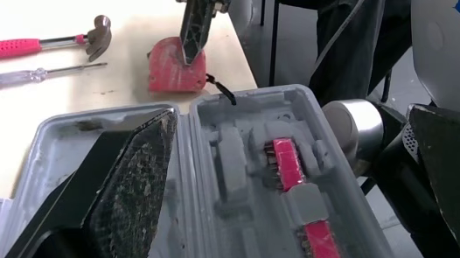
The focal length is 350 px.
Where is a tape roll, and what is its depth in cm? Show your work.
Position in the image: (354, 121)
Edge pixels: (345, 101), (372, 155)
Span in pixels = sqrt((372 - 345)^2 + (155 - 101)^2) = 60 px
True span ≈ 7.0 cm
Depth = focal length * true span / span in pixels = 350 * 7.0 / 60 = 40.8 cm
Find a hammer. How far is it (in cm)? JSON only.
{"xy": [98, 38], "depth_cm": 39.1}
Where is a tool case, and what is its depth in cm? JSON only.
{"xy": [228, 237], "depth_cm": 23.0}
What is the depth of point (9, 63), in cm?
36.7
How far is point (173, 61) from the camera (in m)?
0.344
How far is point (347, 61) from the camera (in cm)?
92.2
